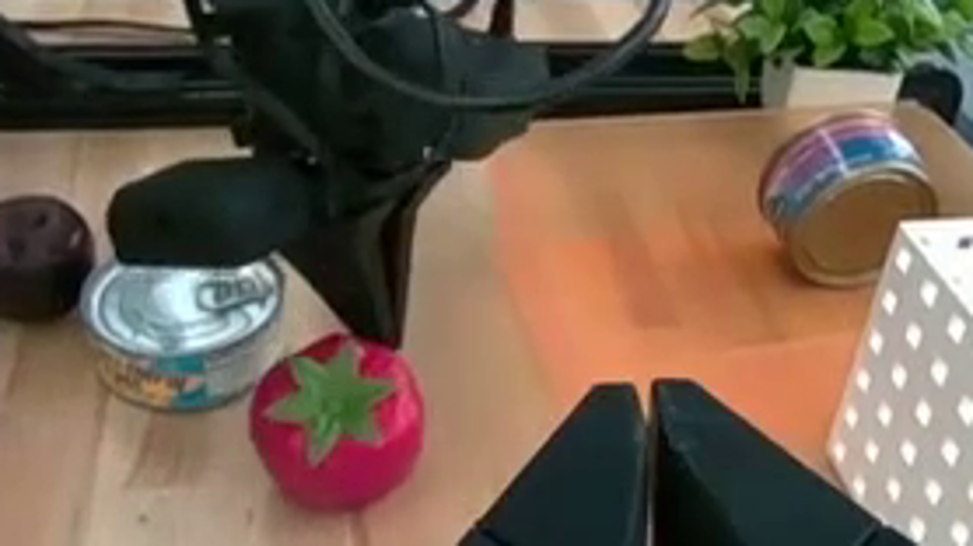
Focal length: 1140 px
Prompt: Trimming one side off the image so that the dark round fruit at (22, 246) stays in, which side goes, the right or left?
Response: right

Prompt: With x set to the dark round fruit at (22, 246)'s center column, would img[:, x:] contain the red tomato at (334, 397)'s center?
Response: yes

